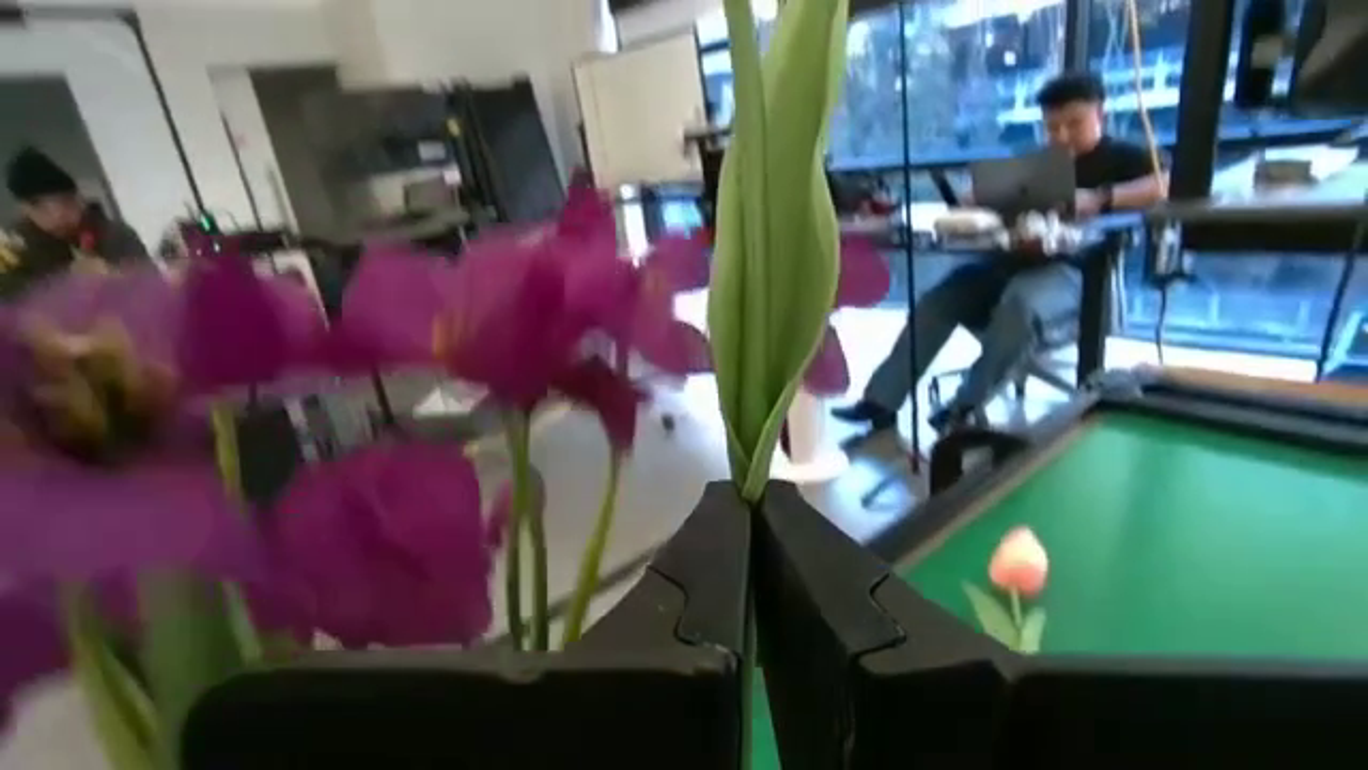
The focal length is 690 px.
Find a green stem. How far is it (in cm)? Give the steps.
Pixel: (772, 214)
Edge pixels: (715, 247), (839, 254)
Size in pixels = sqrt((839 - 715)**2 + (254 - 247)**2) = 124 px
Actual size ~ 1.8 cm
Distance from the camera = focal length * actual size / size in pixels = 690 * 1.8 / 124 = 10.0 cm
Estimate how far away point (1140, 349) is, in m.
2.506
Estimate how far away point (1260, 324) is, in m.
3.087
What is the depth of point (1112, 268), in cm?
233.3
